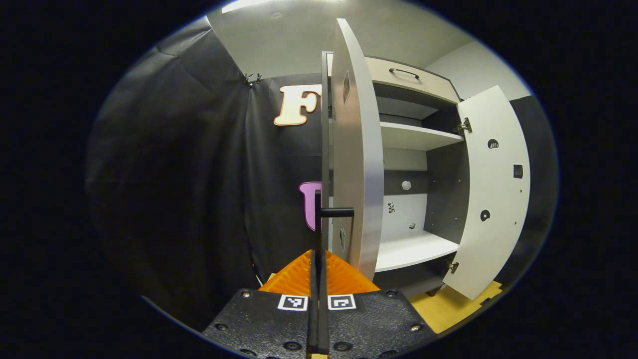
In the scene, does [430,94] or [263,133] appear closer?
[430,94]

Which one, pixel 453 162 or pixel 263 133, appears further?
pixel 263 133

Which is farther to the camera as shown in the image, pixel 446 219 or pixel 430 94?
pixel 446 219

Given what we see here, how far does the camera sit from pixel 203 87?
11.2 cm

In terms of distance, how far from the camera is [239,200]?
0.584 feet

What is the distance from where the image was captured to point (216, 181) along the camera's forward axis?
0.494 ft

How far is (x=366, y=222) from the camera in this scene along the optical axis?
0.236ft

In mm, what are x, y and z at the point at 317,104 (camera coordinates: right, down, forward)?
(-2, -112, 183)

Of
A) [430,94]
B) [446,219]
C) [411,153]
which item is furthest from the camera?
[411,153]

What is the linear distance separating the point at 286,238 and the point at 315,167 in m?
0.104

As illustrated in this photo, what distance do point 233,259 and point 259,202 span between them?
94mm

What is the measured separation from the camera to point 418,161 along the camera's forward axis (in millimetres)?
163

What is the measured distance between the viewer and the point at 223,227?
6.10 inches

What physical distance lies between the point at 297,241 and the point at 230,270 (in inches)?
4.08

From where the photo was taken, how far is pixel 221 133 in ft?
0.501

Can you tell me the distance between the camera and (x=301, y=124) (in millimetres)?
182

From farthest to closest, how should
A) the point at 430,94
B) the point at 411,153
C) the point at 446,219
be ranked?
the point at 411,153
the point at 446,219
the point at 430,94

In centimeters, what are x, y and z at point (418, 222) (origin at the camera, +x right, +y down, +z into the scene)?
(12.3, 5.7, 16.3)

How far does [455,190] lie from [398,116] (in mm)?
108

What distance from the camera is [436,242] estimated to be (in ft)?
0.383

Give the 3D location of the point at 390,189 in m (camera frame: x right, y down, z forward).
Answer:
(0.079, 0.010, 0.163)

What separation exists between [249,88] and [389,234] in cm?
29.9

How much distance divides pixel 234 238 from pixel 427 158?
26.3cm
